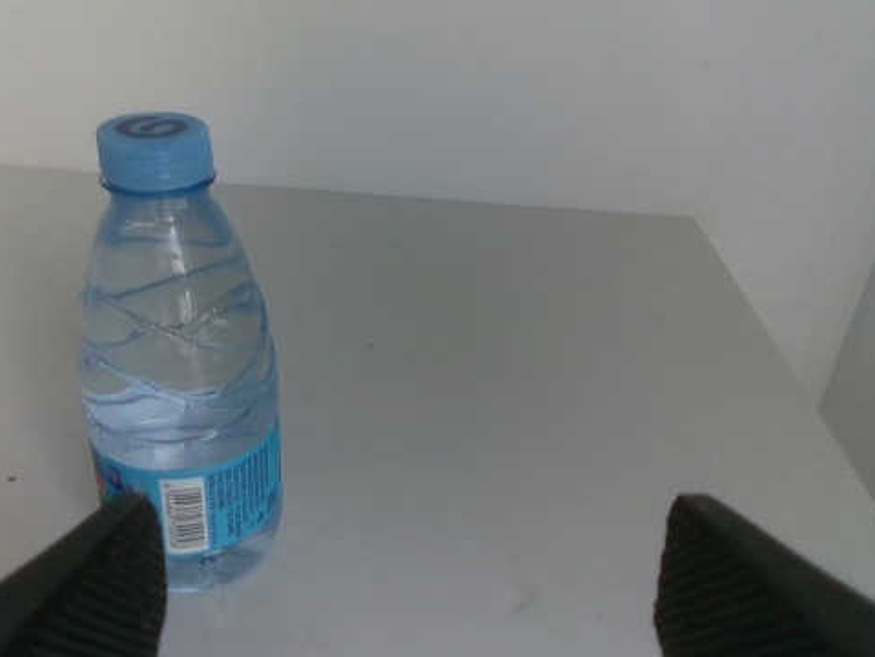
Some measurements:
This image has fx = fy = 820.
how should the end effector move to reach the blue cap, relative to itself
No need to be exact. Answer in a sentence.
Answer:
The move that takes the tool tip to the blue cap, in its own frame, is 3 in left, 2 in up and 5 in forward.
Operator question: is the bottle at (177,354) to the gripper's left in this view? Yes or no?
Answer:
Yes
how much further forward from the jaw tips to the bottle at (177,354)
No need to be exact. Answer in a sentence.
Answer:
The remaining forward travel before the fingers are even with the bottle at (177,354) is 5 in.
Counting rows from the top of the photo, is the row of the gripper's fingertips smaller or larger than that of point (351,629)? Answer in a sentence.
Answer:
The row number is smaller for the gripper's fingertips.
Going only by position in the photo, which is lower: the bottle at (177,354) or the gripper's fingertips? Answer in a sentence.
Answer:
In the photo, the gripper's fingertips appear lower than the bottle at (177,354).
